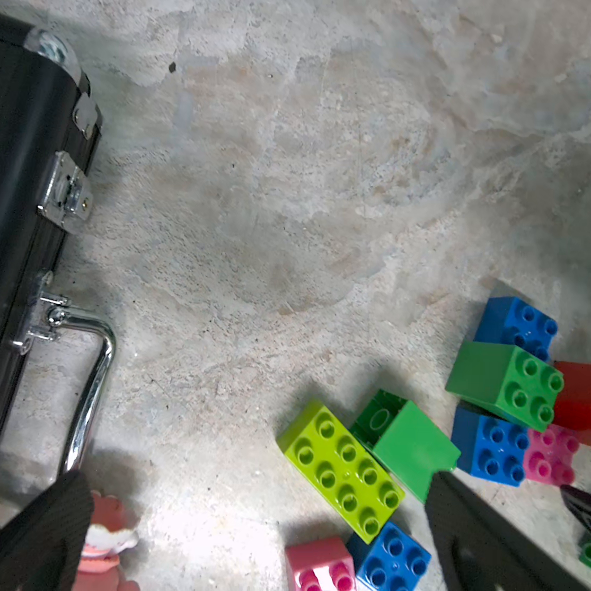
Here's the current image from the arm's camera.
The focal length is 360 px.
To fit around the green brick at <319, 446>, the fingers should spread 0.03 meters.
